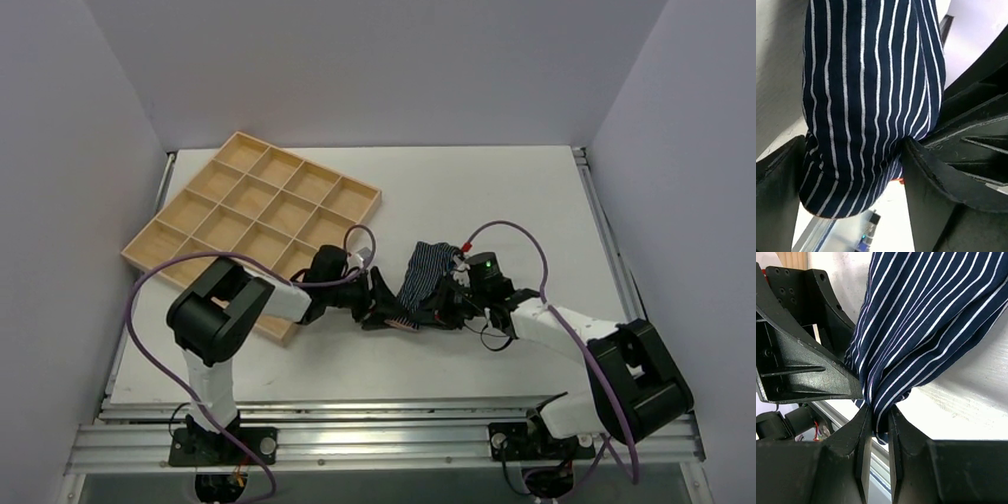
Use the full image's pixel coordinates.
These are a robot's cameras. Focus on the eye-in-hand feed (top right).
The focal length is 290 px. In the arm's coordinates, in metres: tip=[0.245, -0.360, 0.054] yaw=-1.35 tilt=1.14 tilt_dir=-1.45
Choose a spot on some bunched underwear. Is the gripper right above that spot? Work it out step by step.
Bunched underwear: pixel (866, 37)
Going straight down, the gripper lands at: (792, 114)
Offset right in the image ≈ 0.014 m
Offset up in the image ≈ 0.057 m
Image right, in the arm's axes = (cos(yaw), sin(yaw)) = (cos(-1.35), sin(-1.35)) = (0.219, -0.976)
Image up, in the arm's axes = (-sin(yaw), cos(yaw)) = (0.976, 0.219)
Move = offset right * image right + offset up * image up = 0.014 * (0.219, -0.976) + 0.057 * (0.976, 0.219) = (0.059, -0.001) m
Goal = tip + move = (0.245, -0.360) + (0.059, -0.001) = (0.304, -0.361) m
Distance to move = sqrt(0.059^2 + (-0.001)^2) = 0.059 m
Lined up (within 0.02 m)? 0.059 >= 0.02, so no
